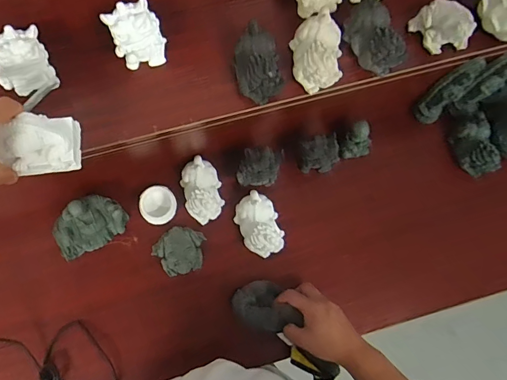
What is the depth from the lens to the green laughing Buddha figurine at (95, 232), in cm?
69.2
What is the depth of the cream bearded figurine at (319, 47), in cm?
58.5
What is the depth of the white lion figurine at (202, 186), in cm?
71.6
